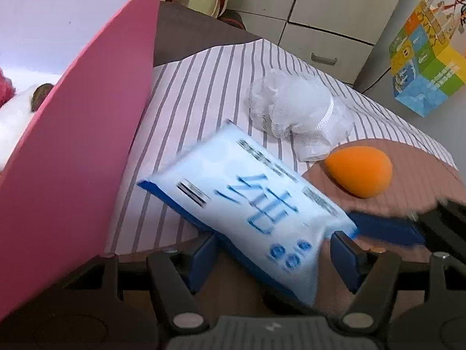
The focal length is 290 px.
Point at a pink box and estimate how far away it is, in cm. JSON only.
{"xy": [74, 162], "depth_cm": 8.6}
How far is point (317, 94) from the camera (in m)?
0.20
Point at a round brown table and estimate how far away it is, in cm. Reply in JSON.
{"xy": [423, 178], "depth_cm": 27.7}
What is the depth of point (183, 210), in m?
0.15
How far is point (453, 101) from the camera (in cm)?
59.3
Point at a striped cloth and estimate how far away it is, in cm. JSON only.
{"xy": [210, 85], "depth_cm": 24.8}
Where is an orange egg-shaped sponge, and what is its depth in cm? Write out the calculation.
Position in the image: (361, 172)
Opposite edges: (327, 172), (392, 172)
Size in pixels = 392 - 327 = 65 px
Real size ≈ 5.1 cm
Depth = focal length × real size / size in pixels = 290 × 5.1 / 65 = 22.8 cm
